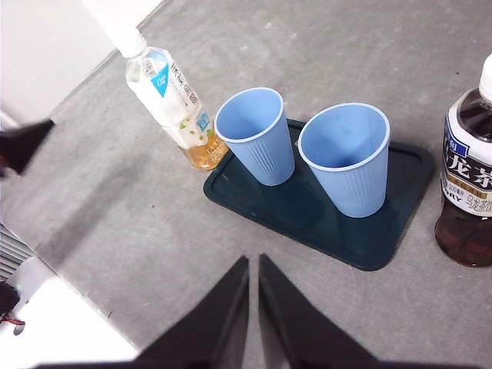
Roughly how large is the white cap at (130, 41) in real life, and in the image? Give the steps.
True span ≈ 2.7 cm
Edge pixels: (118, 48), (142, 36)
Apparent span = √((142 - 118)² + (48 - 36)²) = 27 px
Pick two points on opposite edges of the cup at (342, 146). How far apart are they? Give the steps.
True span ≈ 11.4 cm
Edge pixels: (339, 210), (345, 103)
Apparent span = √((345 - 339)² + (210 - 103)²) = 107 px
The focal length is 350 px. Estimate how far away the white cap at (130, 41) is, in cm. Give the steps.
Distance from the camera = focal length × true span / apparent span = 350 × 2.7 / 27 = 35.0 cm
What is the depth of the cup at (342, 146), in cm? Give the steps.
Distance from the camera = focal length × true span / apparent span = 350 × 11.4 / 107 = 37.3 cm
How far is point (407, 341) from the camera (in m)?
0.307
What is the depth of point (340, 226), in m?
0.387
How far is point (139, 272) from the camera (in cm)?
46.3
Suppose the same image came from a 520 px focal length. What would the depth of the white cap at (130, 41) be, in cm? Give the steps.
Distance from the camera = focal length × true span / apparent span = 520 × 2.7 / 27 = 52.0 cm
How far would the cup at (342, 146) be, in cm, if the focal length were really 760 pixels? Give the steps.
Distance from the camera = focal length × true span / apparent span = 760 × 11.4 / 107 = 81.0 cm
